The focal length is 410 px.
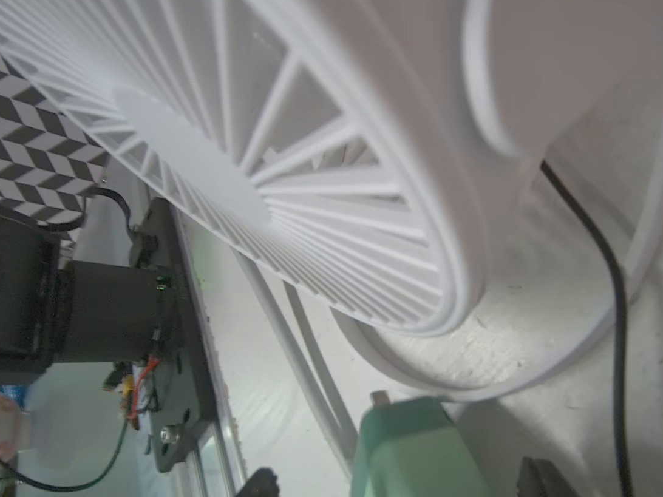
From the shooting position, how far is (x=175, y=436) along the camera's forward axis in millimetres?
235

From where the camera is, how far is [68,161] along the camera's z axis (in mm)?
449

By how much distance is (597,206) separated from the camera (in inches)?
4.16

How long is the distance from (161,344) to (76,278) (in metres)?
0.06

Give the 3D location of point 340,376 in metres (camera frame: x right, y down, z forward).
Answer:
(0.004, 0.048, 0.168)

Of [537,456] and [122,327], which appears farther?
[122,327]

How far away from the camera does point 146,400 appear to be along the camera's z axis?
0.884 ft

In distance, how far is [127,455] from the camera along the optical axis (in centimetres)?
30.2

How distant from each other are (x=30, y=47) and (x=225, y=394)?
0.17 m

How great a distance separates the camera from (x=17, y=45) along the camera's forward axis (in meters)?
0.11

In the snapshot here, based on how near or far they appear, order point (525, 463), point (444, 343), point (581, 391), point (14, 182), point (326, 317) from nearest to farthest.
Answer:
point (525, 463)
point (581, 391)
point (444, 343)
point (326, 317)
point (14, 182)

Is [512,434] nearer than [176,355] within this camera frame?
Yes

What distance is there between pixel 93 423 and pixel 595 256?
0.39m

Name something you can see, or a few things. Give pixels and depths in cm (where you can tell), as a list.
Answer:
- green plug (425, 496): 9.8 cm
- thin black cord (620, 321)

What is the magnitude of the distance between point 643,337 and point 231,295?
192 mm

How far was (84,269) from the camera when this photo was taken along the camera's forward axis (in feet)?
0.87

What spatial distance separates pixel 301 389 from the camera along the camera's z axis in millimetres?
184

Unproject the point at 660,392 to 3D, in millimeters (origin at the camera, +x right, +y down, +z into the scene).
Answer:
(76, 31, 92)
